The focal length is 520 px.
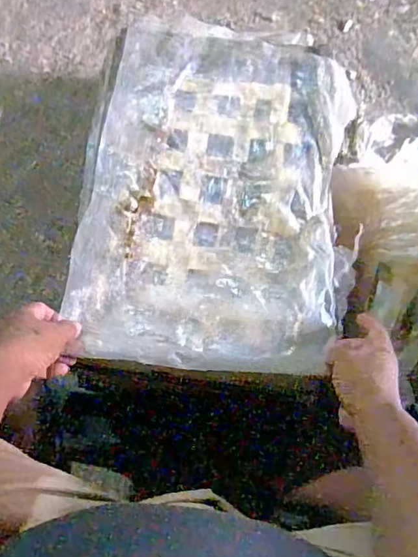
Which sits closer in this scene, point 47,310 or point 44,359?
point 44,359

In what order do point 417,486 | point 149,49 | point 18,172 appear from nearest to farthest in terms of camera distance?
point 417,486, point 149,49, point 18,172

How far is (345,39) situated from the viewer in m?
1.141

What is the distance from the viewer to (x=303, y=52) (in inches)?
31.00

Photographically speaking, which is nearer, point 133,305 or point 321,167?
point 133,305

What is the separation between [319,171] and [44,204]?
1.772 feet

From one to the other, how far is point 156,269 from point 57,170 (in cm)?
45.3

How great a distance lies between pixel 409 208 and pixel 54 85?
74.4cm

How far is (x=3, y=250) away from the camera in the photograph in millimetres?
962

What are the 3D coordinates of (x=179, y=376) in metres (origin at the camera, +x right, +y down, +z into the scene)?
(-0.036, 0.118, 0.621)

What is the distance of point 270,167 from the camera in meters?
0.750

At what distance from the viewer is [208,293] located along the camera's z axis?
68.3 centimetres

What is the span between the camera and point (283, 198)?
0.731 meters

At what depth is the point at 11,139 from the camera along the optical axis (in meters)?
1.034

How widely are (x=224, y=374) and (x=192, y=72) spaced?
459 mm

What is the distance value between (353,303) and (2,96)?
0.819m

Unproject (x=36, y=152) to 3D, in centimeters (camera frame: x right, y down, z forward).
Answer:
(-34.6, -25.3, 102.7)

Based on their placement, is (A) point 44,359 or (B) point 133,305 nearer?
(A) point 44,359

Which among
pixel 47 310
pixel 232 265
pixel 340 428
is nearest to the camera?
pixel 340 428

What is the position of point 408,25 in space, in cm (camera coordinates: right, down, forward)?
(43.5, -55.3, 115.1)

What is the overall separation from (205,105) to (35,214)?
1.359 ft

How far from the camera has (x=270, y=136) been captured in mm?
767

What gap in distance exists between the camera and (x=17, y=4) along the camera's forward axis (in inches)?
43.86
